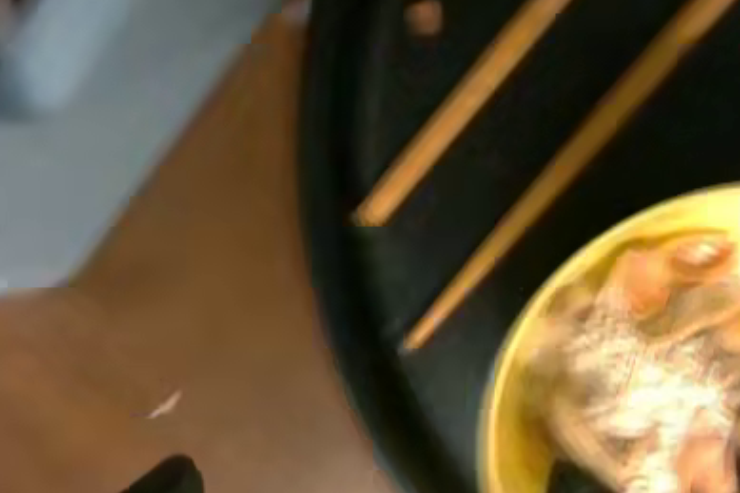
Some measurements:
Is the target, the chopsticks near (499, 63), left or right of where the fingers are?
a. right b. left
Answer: a. right
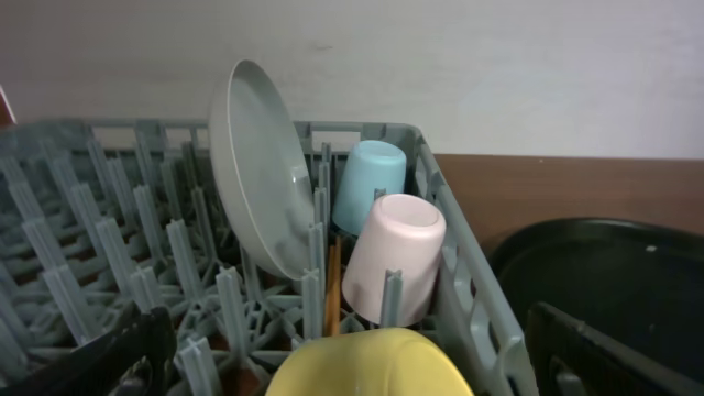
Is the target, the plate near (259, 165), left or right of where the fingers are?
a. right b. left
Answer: b. left
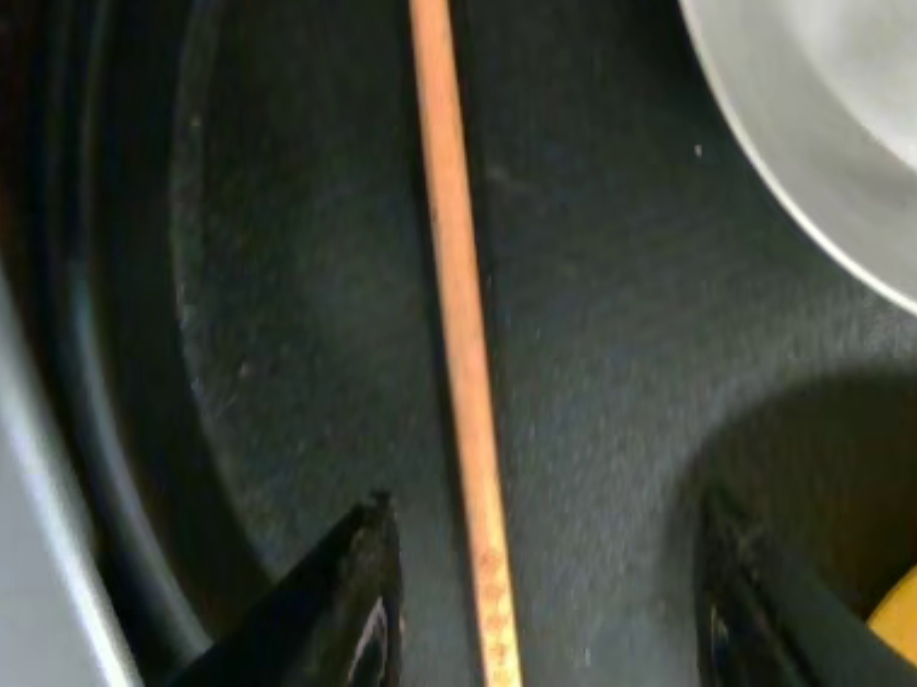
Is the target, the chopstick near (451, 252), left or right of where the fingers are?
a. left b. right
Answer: a. left
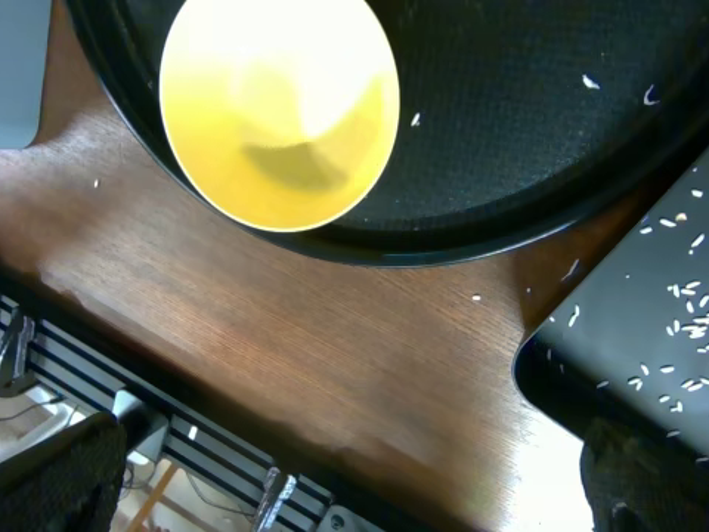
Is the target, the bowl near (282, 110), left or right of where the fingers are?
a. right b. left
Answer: b. left
